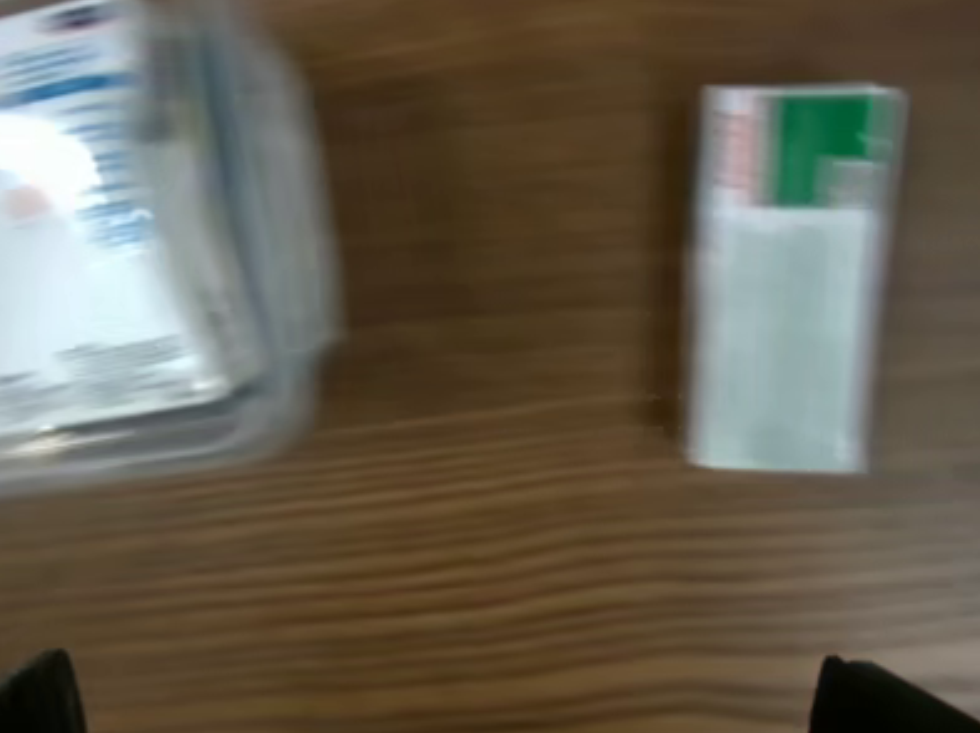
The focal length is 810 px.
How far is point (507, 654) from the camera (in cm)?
30.8
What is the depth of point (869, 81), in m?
0.263
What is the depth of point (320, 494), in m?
0.301
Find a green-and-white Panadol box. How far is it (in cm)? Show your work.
Position in the image: (799, 173)
Edge pixels: (777, 469), (805, 89)
Span in pixels = sqrt((805 - 777)^2 + (469 - 89)^2) = 381 px
True span ≈ 12.1 cm
Depth = focal length * true span / span in pixels = 810 * 12.1 / 381 = 25.7 cm
